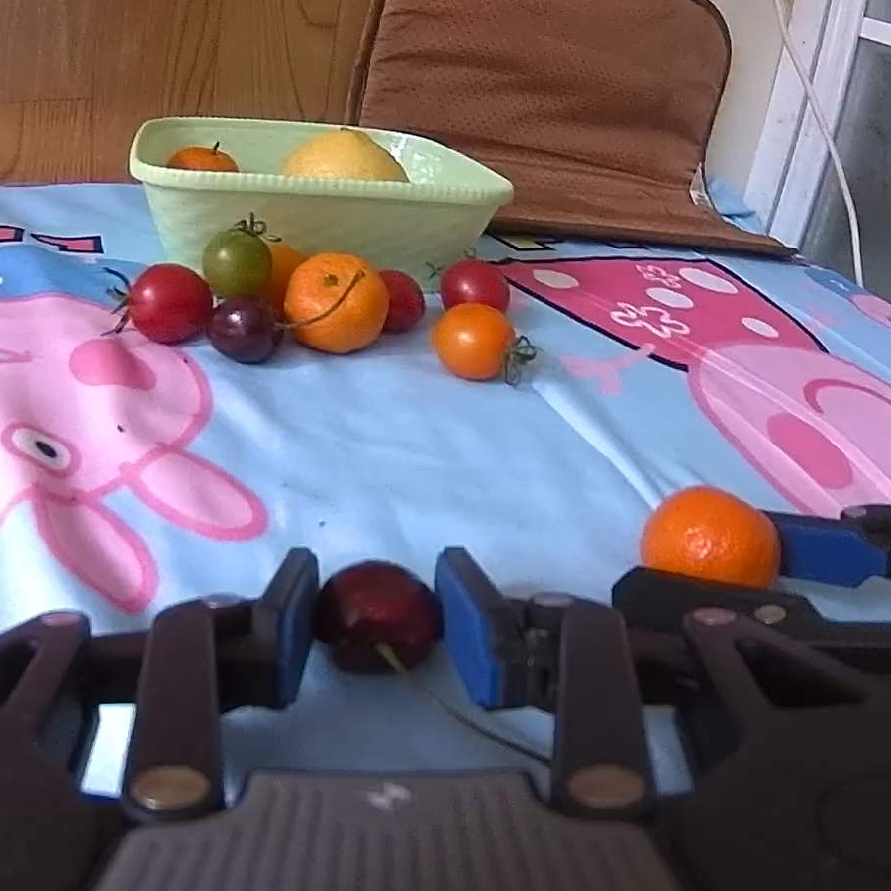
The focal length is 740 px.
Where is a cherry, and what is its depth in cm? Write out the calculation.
Location: (377, 614)
Endpoints: (377, 560), (377, 674)
Size in the image = 674 - 560 = 114 px
Real size: about 2.3 cm
Distance from the camera = focal length * real size / size in the image = 740 * 2.3 / 114 = 14.9 cm
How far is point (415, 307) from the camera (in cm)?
28.9
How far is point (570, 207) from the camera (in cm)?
53.0
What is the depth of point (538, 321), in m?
0.327
